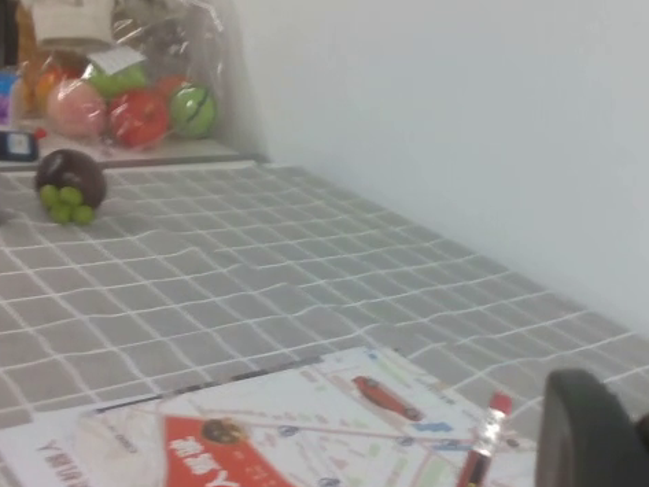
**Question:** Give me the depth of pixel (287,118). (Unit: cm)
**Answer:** It's 116.4cm away.

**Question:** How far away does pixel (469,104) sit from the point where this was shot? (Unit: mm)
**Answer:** That's 921mm.

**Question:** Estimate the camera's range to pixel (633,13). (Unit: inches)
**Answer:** Depth: 30.2in.

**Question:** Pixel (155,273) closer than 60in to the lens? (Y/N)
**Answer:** Y.

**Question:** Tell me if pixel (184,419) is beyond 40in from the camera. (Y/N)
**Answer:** N.

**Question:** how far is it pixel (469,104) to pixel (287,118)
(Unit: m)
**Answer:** About 0.323m apart.

